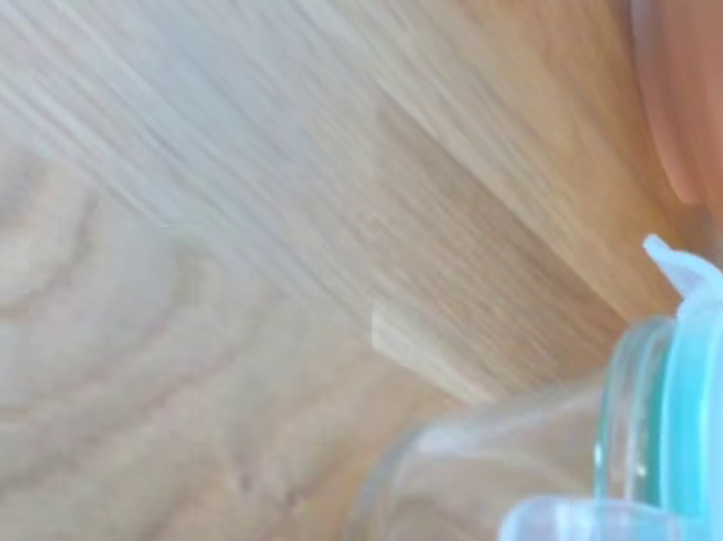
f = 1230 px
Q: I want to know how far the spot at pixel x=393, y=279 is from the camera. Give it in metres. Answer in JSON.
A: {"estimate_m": 0.225}
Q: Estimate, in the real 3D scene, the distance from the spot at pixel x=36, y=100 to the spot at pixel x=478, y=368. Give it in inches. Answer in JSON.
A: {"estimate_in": 4.9}
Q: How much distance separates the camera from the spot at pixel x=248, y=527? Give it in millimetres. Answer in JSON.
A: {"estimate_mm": 174}
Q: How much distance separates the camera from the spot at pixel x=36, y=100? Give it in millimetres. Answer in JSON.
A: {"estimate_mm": 151}
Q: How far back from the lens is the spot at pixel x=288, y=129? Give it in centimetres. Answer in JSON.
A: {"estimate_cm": 20.1}
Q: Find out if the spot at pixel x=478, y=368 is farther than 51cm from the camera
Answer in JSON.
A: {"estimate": false}
